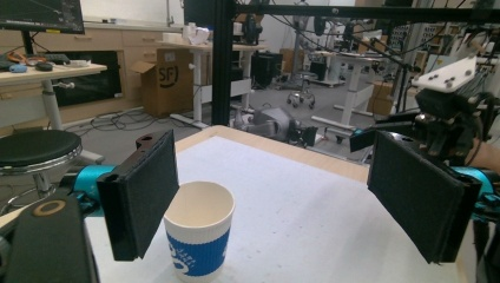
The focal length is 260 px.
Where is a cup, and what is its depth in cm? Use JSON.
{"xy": [198, 215], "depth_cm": 30.6}
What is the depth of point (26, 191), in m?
1.412
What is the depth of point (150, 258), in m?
0.306
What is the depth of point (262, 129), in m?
2.056
